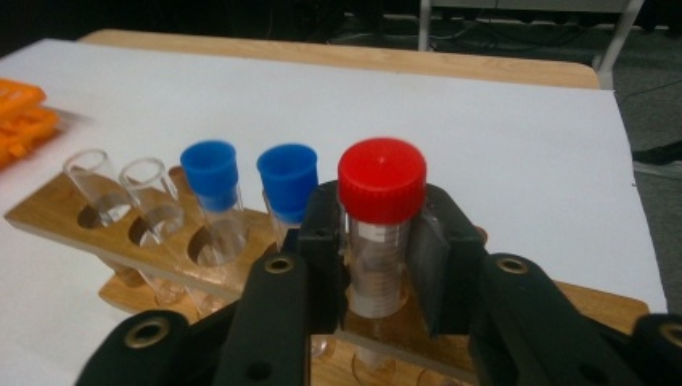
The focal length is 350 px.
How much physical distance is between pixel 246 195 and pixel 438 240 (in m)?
0.22

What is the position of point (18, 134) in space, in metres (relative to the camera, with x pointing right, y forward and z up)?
(-0.305, 0.329, 0.055)

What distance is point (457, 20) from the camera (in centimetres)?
196.0

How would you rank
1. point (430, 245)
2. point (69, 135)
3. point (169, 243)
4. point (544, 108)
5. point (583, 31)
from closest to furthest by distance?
point (430, 245), point (169, 243), point (544, 108), point (69, 135), point (583, 31)

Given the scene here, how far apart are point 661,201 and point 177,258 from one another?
128.2 cm

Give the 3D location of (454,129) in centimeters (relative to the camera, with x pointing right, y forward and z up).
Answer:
(9.8, 29.9, 5.4)

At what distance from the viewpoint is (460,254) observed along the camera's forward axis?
0.233 ft

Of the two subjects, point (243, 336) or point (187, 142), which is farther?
point (187, 142)

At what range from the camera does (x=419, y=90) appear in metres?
0.35

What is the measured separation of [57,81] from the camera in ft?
1.50

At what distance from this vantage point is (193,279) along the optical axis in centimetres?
12.2

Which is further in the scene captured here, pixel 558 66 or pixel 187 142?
pixel 558 66

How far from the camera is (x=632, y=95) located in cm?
132.9

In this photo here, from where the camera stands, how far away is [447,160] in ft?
0.90

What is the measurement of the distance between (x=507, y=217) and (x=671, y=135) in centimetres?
137.2

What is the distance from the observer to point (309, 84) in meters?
0.38

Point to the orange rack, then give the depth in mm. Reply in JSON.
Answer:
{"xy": [20, 113], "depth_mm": 322}

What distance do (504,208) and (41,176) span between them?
390mm
